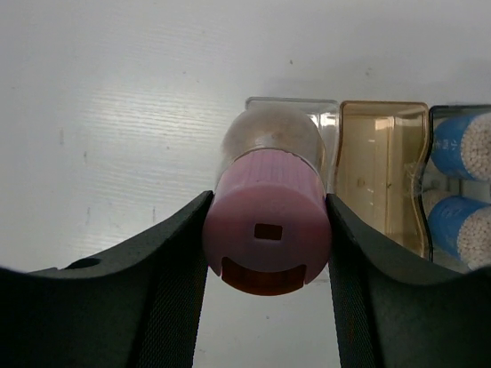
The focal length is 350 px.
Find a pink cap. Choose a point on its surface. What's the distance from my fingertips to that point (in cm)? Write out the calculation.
Where the fingertips would meet: at (269, 198), depth ≈ 14.9 cm
Pink cap: at (268, 235), depth ≈ 11.5 cm
Ahead = object depth - fingertip depth = 11.5 - 14.9 = -3.4 cm
Right of the fingertips ≈ 0.1 cm
Down from the fingertips ≈ 0.8 cm
Straight-line distance = √(ahead² + right² + down²) = √((-3.4)² + 0.1² + 0.8²) = 3.5 cm
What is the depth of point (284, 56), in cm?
35.1
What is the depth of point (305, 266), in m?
0.12
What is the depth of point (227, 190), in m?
0.11
